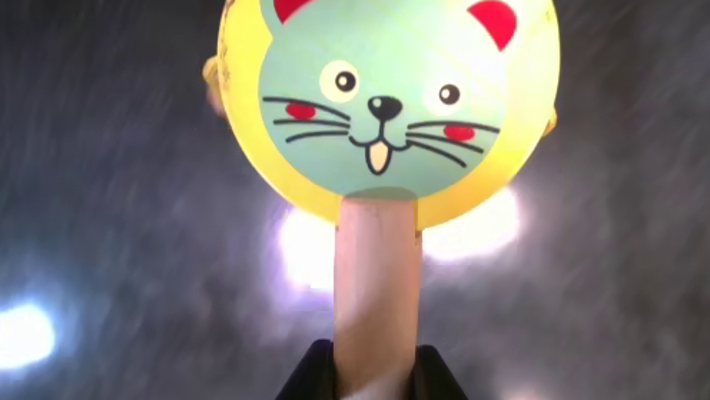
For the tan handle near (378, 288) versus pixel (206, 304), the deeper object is pixel (206, 304).
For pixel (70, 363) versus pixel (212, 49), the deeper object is pixel (70, 363).
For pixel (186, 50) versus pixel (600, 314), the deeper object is pixel (600, 314).
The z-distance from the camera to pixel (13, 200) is 8.3 inches.
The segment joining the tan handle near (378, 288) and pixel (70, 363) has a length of 8.8 inches.
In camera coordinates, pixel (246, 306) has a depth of 9.0 inches.
